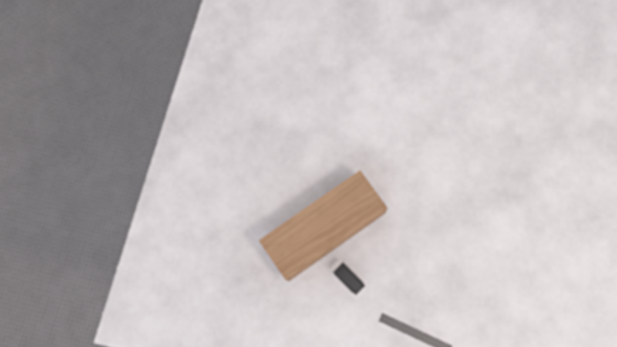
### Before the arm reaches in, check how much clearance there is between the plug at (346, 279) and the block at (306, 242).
about 12 millimeters

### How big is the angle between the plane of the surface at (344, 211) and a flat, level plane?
about 0°

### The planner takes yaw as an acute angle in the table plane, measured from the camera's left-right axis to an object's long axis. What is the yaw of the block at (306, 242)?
about 34°

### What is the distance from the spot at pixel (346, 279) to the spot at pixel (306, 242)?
about 69 millimeters

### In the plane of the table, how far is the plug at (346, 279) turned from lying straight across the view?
about 46°

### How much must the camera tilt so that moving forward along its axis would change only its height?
about 13°

